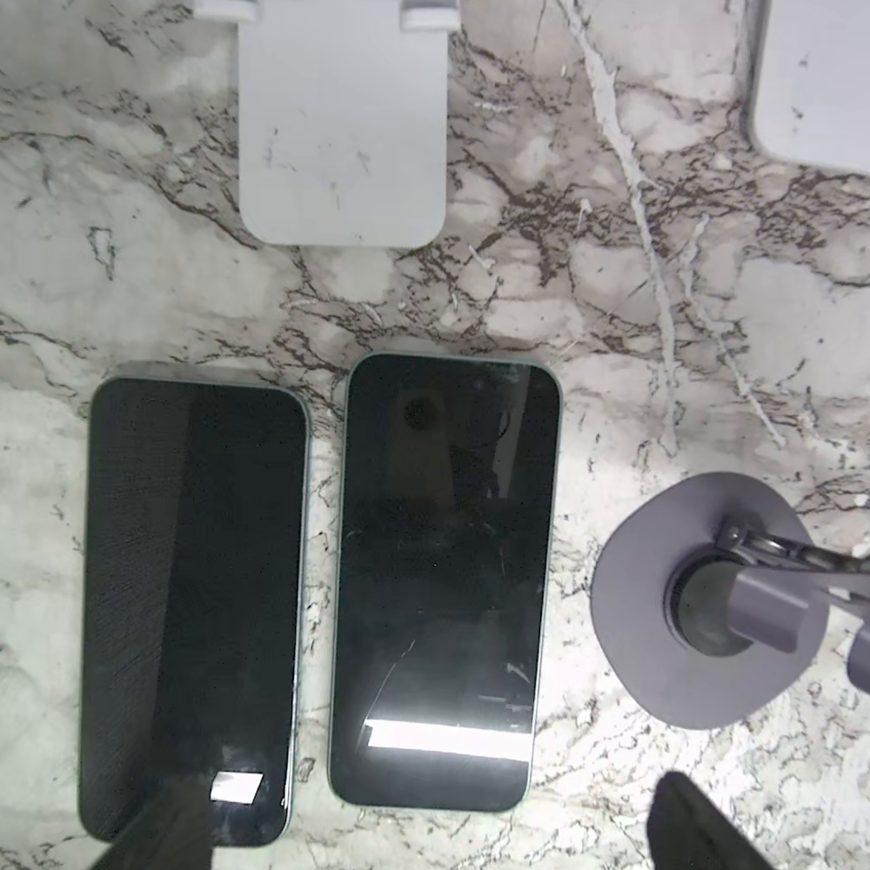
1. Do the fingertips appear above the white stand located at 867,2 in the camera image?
no
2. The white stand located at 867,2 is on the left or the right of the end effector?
right
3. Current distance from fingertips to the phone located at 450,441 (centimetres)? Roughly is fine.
11
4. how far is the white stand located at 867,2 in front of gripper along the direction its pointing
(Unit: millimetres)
166
